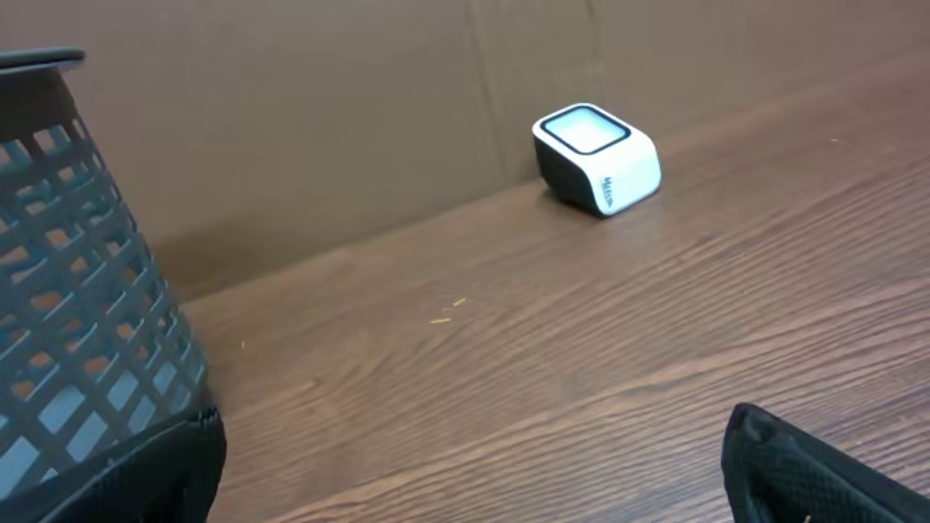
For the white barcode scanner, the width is 112 millimetres.
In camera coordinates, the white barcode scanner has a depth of 479 millimetres.
